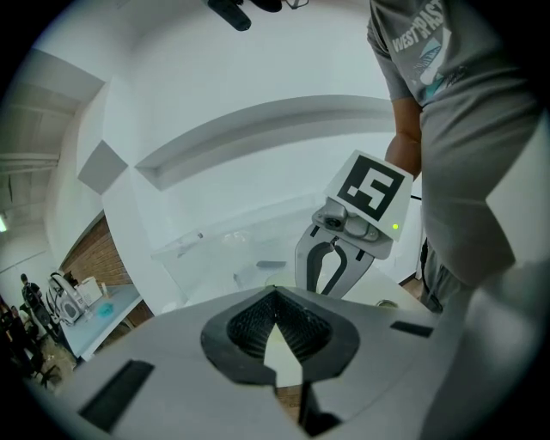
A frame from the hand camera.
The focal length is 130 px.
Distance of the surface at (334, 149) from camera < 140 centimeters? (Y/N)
Y

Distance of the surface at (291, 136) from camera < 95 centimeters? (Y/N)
Y

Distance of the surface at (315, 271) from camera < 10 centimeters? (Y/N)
N

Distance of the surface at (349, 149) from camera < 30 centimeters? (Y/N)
N

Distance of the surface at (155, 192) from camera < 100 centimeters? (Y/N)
Y

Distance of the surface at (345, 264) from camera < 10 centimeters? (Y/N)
N

